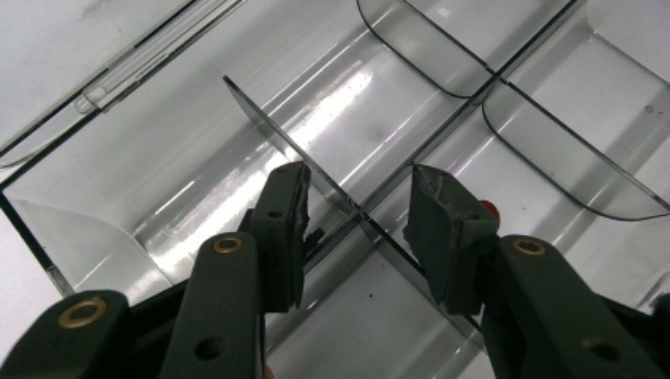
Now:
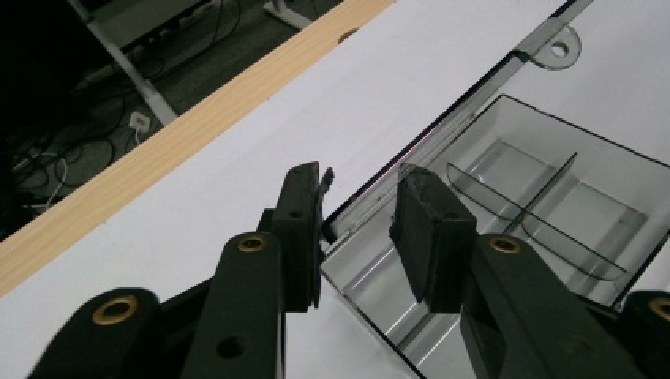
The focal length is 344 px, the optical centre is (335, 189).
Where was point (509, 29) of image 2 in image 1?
out of view
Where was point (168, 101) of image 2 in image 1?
out of view
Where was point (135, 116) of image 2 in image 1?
out of view
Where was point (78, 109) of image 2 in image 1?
out of view
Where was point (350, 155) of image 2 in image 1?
out of view
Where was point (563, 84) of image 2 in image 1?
out of view
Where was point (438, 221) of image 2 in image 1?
on the gripper
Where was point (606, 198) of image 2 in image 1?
[633, 64]
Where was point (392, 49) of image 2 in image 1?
out of view
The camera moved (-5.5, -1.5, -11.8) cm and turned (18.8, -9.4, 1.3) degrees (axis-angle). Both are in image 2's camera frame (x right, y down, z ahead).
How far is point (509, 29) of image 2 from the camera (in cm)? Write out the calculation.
Match in image 1: out of view, so can't triangulate
Depth: about 35.2 cm
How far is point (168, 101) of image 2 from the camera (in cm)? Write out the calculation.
Match in image 1: out of view, so can't triangulate
Depth: about 154.7 cm
